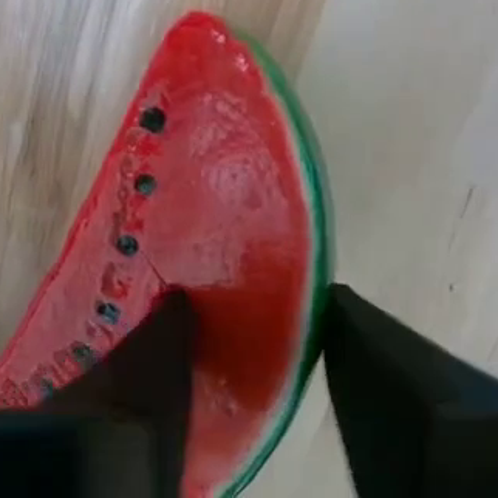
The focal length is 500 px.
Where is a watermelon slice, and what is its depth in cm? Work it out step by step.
Location: (203, 220)
Opposite edges: (84, 206), (316, 326)
Apparent size = √((316 - 84)² + (326 - 206)²) = 261 px
Real size ≈ 5.5 cm
Depth = focal length · real size / apparent size = 500 · 5.5 / 261 = 10.5 cm
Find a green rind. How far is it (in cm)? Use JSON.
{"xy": [313, 163], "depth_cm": 9.0}
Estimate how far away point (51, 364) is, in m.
0.12
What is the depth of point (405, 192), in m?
0.13
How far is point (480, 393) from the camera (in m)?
0.06
